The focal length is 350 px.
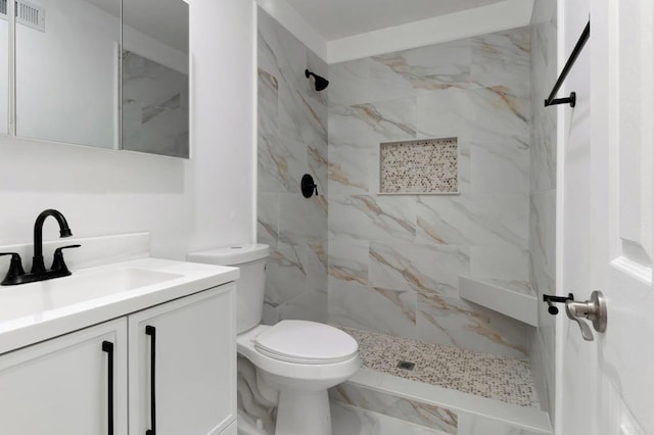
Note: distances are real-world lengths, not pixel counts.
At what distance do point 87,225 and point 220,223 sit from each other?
26.1 inches

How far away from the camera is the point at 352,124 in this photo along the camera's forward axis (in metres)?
2.82

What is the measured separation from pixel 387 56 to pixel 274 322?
2.11 metres

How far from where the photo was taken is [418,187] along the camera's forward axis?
265cm

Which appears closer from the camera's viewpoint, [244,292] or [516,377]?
[244,292]

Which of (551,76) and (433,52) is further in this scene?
(433,52)

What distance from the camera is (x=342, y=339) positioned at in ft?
5.35

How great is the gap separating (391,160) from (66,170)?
212cm

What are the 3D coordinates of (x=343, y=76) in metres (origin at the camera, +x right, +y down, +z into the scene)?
(0.14, -1.15, 2.84)

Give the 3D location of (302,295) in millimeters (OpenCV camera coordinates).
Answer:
(-173, 562, 2512)

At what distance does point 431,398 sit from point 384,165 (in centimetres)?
167

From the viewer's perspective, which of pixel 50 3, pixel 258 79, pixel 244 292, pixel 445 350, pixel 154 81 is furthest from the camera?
pixel 445 350

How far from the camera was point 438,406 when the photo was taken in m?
1.72

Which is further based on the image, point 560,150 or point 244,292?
point 244,292

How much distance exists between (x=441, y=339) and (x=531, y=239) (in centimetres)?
94

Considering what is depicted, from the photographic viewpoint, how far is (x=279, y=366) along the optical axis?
1.46m

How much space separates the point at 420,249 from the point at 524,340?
0.89m

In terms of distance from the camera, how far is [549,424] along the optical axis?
5.19ft

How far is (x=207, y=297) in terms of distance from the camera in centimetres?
106

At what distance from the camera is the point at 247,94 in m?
2.01

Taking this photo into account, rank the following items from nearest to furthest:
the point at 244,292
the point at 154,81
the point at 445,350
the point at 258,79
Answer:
1. the point at 154,81
2. the point at 244,292
3. the point at 258,79
4. the point at 445,350

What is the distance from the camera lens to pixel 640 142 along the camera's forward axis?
434 millimetres

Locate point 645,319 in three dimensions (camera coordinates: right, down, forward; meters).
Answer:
(0.37, 0.12, 0.41)
